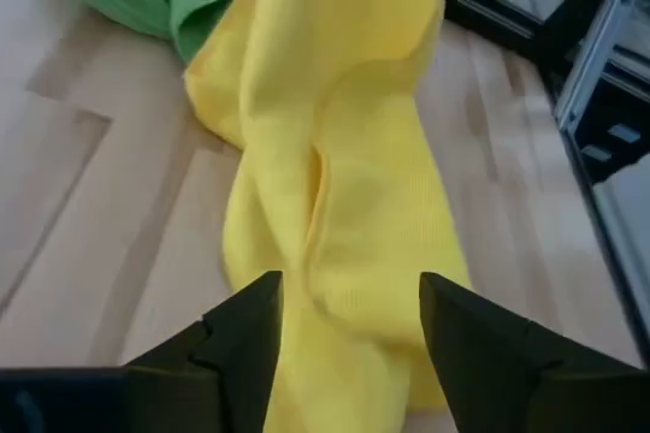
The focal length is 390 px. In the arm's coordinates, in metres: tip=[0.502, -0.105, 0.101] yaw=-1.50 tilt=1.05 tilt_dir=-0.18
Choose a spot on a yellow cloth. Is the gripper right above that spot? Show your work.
Yellow cloth: pixel (303, 72)
Going straight down, the gripper lands at: (286, 348)
Error right in the image ≈ -0.013 m, after correcting for the viewing angle (in raw pixels, the point is right of the landing spot)
Error up in the image ≈ 0.119 m
Image right, in the arm's axes = (cos(yaw), sin(yaw)) = (cos(-1.50), sin(-1.50)) = (0.071, -0.997)
Image up, in the arm's axes = (-sin(yaw), cos(yaw)) = (0.997, 0.071)
Move = error right · image right + error up · image up = -0.013 · (0.071, -0.997) + 0.119 · (0.997, 0.071) = (0.118, 0.021) m
Target = tip + move = (0.502, -0.105) + (0.118, 0.021) = (0.620, -0.084) m
Length of the move = √(0.118² + 0.021²) = 0.120 m
Lined up (within 0.02 m)? 0.120 ≥ 0.02, so no
